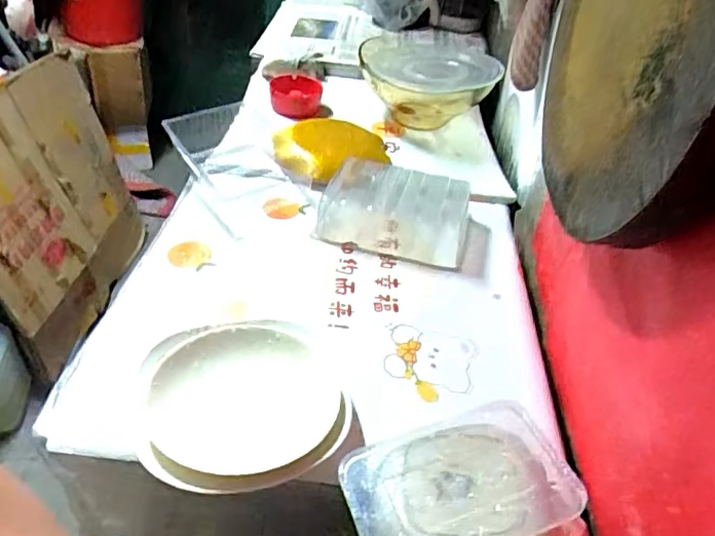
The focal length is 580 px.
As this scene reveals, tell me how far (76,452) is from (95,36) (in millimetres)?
1783

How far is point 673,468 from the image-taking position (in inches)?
16.28

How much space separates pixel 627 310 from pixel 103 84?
193.5 centimetres

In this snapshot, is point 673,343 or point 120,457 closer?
point 673,343

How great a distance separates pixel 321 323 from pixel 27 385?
38.79 inches

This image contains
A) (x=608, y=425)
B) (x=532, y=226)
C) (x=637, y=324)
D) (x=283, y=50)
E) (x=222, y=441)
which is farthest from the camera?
(x=283, y=50)

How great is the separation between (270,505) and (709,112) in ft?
1.48

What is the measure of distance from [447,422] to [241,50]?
1.45m

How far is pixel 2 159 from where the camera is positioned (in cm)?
134.7

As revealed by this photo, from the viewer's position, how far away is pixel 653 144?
384 mm

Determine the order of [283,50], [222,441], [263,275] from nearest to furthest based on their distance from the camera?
[222,441], [263,275], [283,50]

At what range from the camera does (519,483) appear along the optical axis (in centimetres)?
44.6

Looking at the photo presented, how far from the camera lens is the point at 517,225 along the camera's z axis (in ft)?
2.80

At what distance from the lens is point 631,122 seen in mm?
426

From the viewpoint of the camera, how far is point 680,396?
16.16 inches

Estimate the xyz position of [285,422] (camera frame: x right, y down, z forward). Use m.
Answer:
(-0.073, 0.156, 0.584)

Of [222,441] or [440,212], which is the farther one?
[440,212]

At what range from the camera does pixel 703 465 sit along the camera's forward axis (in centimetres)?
38.0

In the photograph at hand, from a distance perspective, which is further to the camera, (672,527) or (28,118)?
(28,118)

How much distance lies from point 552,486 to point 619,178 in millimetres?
238

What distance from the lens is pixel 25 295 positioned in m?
1.29

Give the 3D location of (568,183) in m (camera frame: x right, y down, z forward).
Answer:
(0.189, -0.076, 0.520)

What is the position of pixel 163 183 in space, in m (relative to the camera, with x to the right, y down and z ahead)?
(-0.663, -0.290, 1.987)
